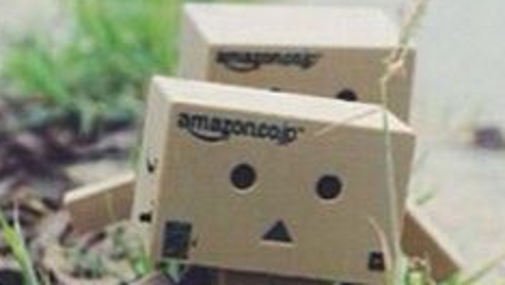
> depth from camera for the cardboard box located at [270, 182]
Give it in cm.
58.9 centimeters.
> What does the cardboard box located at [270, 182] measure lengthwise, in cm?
5.3 centimeters.
